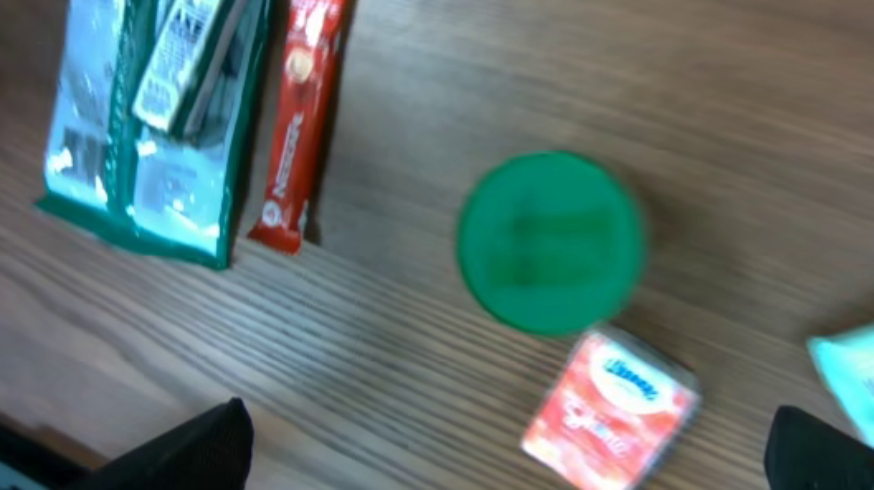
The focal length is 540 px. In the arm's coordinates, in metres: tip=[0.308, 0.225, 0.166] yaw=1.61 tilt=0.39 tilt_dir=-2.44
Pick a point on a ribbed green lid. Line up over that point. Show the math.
Ribbed green lid: pixel (552, 238)
Spot straight below the gripper: (576, 304)
Error right in the picture ≈ -0.009 m
Error up in the picture ≈ 0.022 m
Picture right, in the arm's axes = (cos(yaw), sin(yaw)) = (cos(1.61), sin(1.61)) = (-0.039, 0.999)
Picture up, in the arm's axes = (-sin(yaw), cos(yaw)) = (-0.999, -0.039)
Move = error right × picture right + error up × picture up = -0.009 × (-0.039, 0.999) + 0.022 × (-0.999, -0.039) = (-0.022, -0.010) m
New position = tip + move = (0.308, 0.225) + (-0.022, -0.010) = (0.286, 0.215) m
Length of the move = √((-0.022)² + (-0.010)²) = 0.024 m
Lined up before moving (within 0.02 m)? 0.024 ≥ 0.02, so no
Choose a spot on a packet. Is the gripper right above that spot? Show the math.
Packet: pixel (622, 403)
Spot straight below the gripper: (576, 304)
Error right in the picture ≈ 0.015 m
Error up in the picture ≈ -0.061 m
Picture right, in the arm's axes = (cos(yaw), sin(yaw)) = (cos(1.61), sin(1.61)) = (-0.039, 0.999)
Picture up, in the arm's axes = (-sin(yaw), cos(yaw)) = (-0.999, -0.039)
Move = error right × picture right + error up × picture up = 0.015 × (-0.039, 0.999) + (-0.061) × (-0.999, -0.039) = (0.060, 0.017) m
New position = tip + move = (0.308, 0.225) + (0.060, 0.017) = (0.368, 0.242) m
Length of the move = √(0.060² + 0.017²) = 0.062 m
Lined up (within 0.02 m)? 0.062 ≥ 0.02, so no
